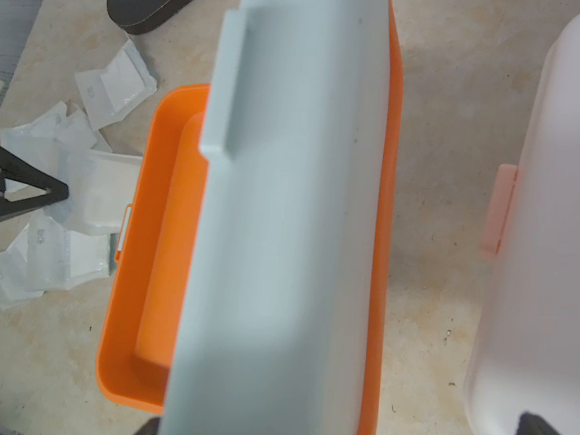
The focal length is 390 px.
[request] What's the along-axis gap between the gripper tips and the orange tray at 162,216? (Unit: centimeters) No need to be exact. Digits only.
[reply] 20
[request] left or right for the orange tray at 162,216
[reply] left
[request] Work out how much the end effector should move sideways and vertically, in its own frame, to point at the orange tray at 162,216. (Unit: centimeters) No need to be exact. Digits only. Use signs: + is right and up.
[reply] -15, -6
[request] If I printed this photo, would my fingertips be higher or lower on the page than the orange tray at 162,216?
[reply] lower
